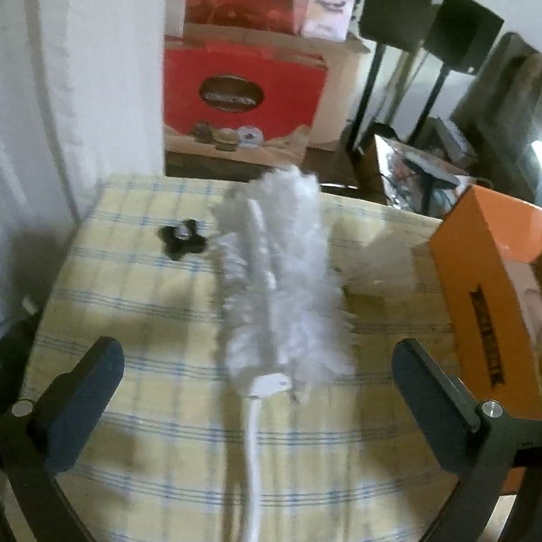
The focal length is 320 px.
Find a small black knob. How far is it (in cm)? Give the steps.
Location: (182, 239)
Opposite edges: (163, 245), (199, 233)
Apparent size = sqrt((199 - 163)**2 + (245 - 233)**2) = 38 px
True size ~ 3.4 cm
Depth = focal length * true size / apparent size = 320 * 3.4 / 38 = 28.6 cm
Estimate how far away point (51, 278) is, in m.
0.419
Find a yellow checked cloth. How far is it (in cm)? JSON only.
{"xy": [166, 434], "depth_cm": 18.8}
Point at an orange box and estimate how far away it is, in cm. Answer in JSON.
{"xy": [499, 288], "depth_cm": 21.3}
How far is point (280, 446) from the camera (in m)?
0.193
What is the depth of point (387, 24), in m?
0.534
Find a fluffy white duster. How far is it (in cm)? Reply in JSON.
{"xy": [286, 278], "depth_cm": 21.7}
